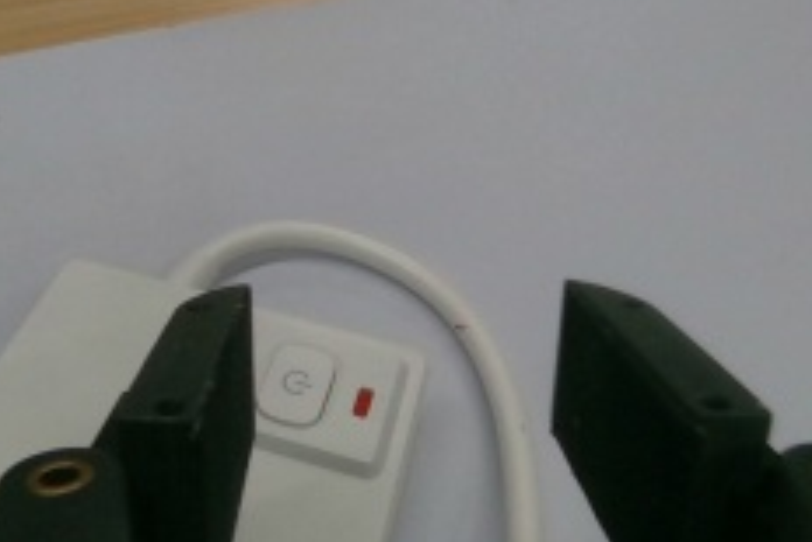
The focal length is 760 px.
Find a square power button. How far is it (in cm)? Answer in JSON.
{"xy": [295, 375], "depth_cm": 15.5}
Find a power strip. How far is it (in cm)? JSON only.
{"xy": [306, 491], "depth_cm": 14.2}
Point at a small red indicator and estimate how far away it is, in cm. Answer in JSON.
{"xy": [362, 400], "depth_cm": 15.3}
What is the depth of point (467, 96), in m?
0.26
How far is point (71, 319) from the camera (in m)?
0.16
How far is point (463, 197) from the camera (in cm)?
23.2
